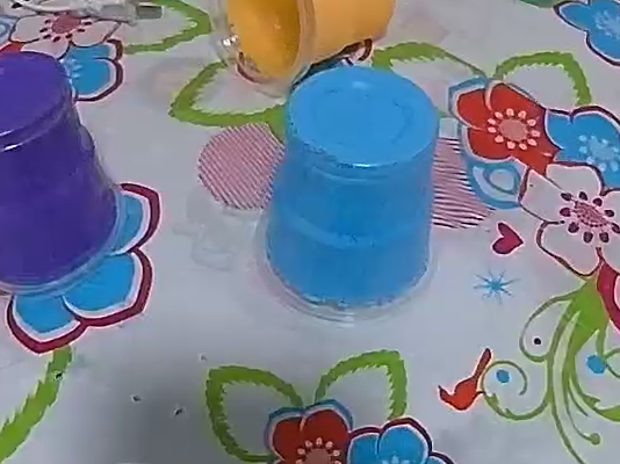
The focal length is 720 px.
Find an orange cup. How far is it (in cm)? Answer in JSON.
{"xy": [326, 2], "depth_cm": 32.6}
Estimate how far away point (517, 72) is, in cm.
40.0
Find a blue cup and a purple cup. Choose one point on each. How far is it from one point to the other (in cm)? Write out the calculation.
Blue cup: pixel (352, 191), depth: about 23.5 cm
Purple cup: pixel (36, 196), depth: about 24.0 cm
Gap across the image: about 11.9 cm
Depth gap = 24.0 - 23.5 = 0.5 cm
Total distance = sqrt(gap across the image^2 + depth gap^2) = sqrt(11.9^2 + 0.5^2) = 11.9 cm
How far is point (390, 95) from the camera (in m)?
0.246
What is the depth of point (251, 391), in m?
0.260
